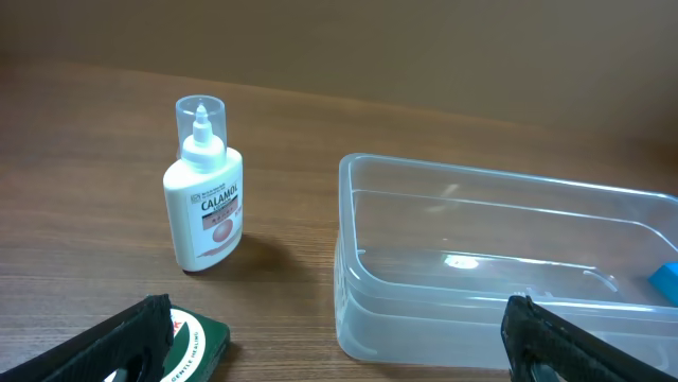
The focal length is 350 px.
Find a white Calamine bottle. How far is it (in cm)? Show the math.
Pixel: (207, 207)
Endpoints: (163, 183), (242, 183)
Size in pixels = 242 - 163 = 79 px
Actual size ≈ 5.5 cm
Distance from the camera = focal length · actual size / size in pixels = 350 · 5.5 / 79 = 24.4 cm
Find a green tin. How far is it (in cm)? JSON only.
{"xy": [199, 342], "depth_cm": 21.1}
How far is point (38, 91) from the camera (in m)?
0.46
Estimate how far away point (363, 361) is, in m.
0.25
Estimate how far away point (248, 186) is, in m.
0.38
